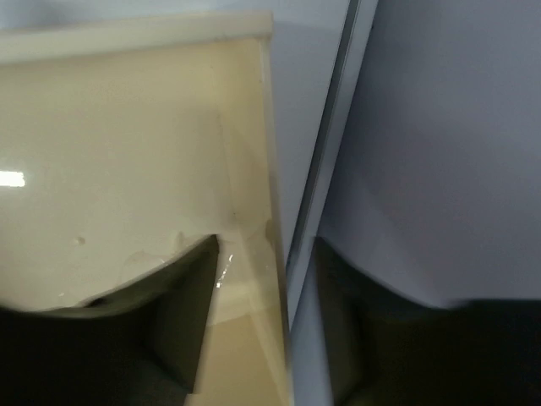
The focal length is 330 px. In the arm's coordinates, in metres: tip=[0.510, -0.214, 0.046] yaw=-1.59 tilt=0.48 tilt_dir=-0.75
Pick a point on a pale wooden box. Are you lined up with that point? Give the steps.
Pale wooden box: pixel (127, 169)
Spot straight below the gripper: (252, 216)
Offset right in the picture ~ -0.052 m
Offset up in the picture ~ 0.033 m
Picture right, in the arm's axes = (cos(yaw), sin(yaw)) = (cos(-1.59), sin(-1.59)) = (-0.019, -1.000)
Picture up, in the arm's axes = (-sin(yaw), cos(yaw)) = (1.000, -0.019)
Move = offset right * picture right + offset up * picture up = -0.052 * (-0.019, -1.000) + 0.033 * (1.000, -0.019) = (0.034, 0.051) m
New position = tip + move = (0.510, -0.214) + (0.034, 0.051) = (0.544, -0.163) m
Distance to move = sqrt(0.034**2 + 0.051**2) = 0.061 m
Lined up (within 0.02 m)? 0.061 >= 0.02, so no
